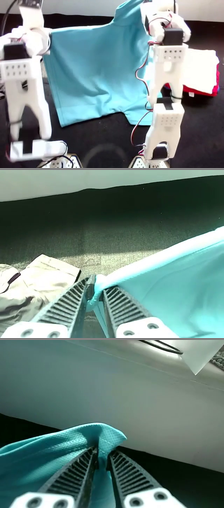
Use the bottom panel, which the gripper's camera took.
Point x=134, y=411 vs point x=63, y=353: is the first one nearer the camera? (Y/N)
N
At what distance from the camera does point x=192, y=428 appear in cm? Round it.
38 cm
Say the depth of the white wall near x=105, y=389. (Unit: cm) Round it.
35 cm
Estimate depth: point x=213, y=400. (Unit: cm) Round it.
31 cm
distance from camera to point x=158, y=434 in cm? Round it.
42 cm
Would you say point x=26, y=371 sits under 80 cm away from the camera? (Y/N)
Y
